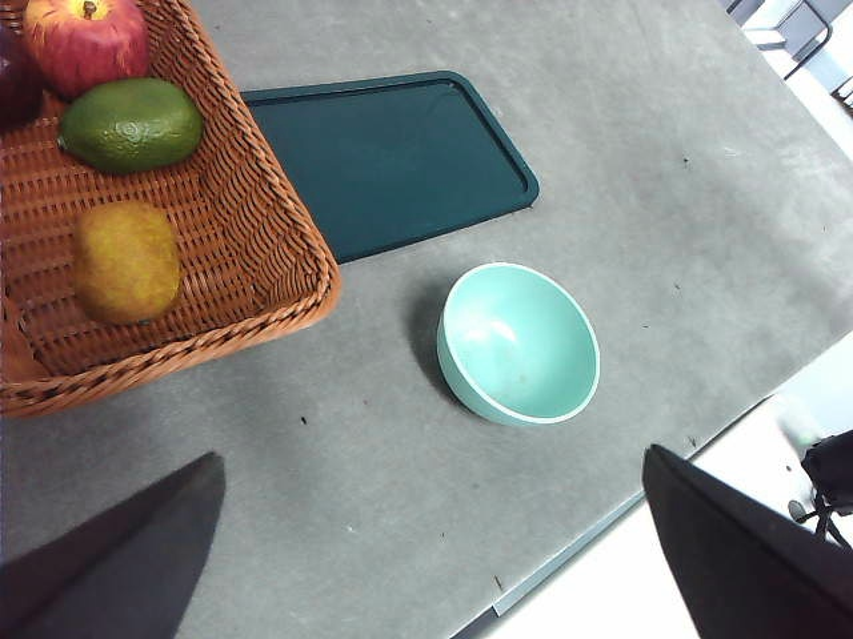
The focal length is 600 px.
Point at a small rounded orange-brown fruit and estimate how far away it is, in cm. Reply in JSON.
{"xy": [128, 262], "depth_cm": 32.2}
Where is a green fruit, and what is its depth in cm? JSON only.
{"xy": [131, 125], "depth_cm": 36.3}
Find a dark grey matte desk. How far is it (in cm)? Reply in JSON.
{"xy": [400, 467], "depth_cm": 38.9}
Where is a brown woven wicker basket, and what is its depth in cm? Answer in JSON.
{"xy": [255, 228], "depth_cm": 39.0}
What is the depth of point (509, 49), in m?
0.667
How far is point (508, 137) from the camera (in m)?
0.583
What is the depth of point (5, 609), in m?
0.072
